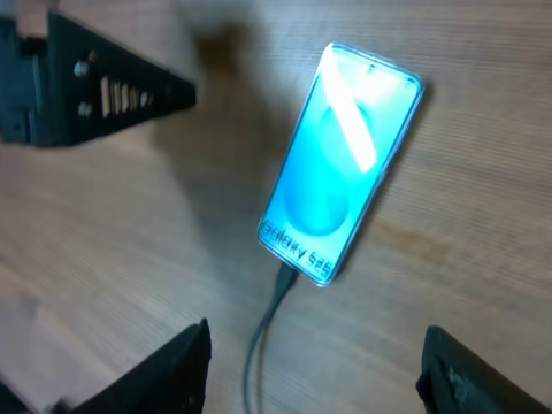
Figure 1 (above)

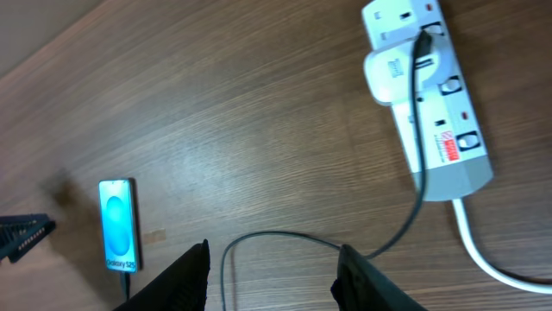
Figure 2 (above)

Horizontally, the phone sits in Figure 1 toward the right.
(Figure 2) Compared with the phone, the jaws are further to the right in the image.
